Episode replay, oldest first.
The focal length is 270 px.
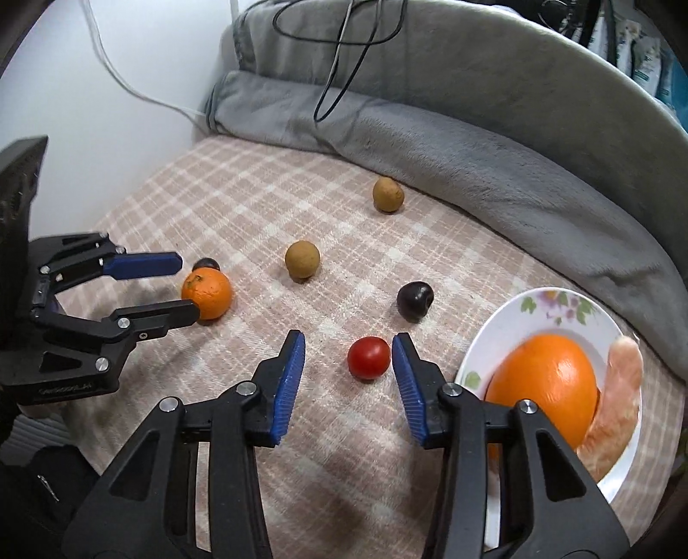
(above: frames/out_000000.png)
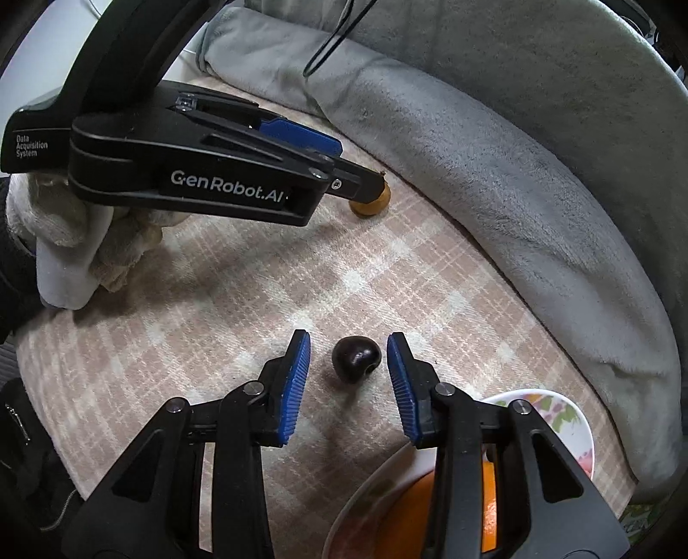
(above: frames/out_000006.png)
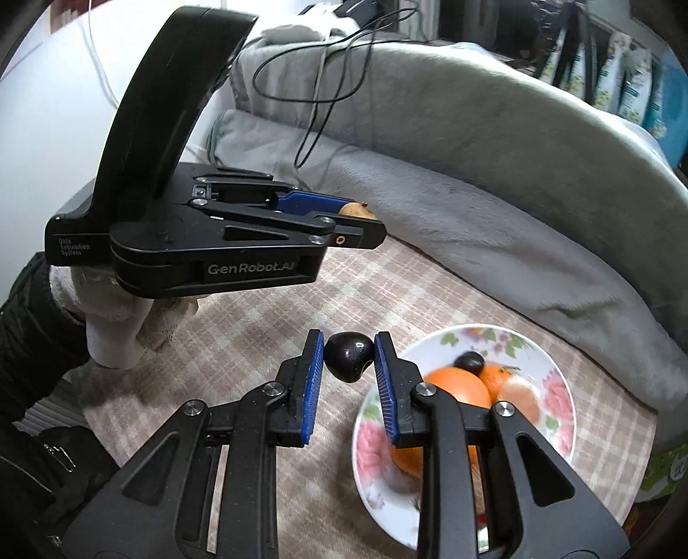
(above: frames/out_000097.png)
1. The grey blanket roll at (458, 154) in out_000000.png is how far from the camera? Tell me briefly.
Maybe 205 millimetres.
